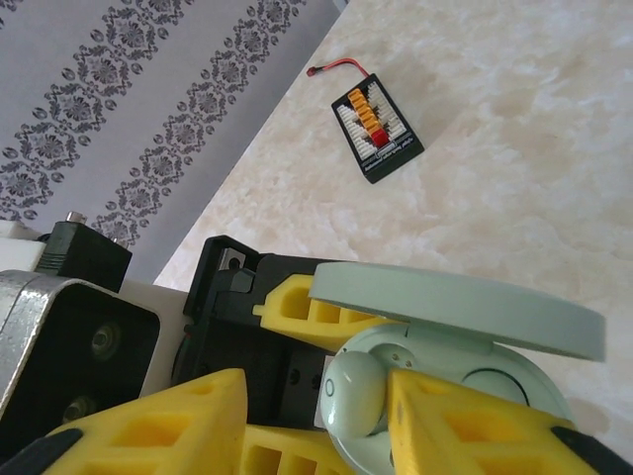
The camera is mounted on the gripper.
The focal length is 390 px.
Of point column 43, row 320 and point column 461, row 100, point column 43, row 320 is higher.
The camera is 32 centimeters above the tabletop.
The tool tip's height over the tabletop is 24 centimeters.
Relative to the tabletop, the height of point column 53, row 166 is 19 centimeters.
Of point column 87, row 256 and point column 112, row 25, point column 112, row 25 is lower.
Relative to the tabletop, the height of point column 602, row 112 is 0 centimeters.
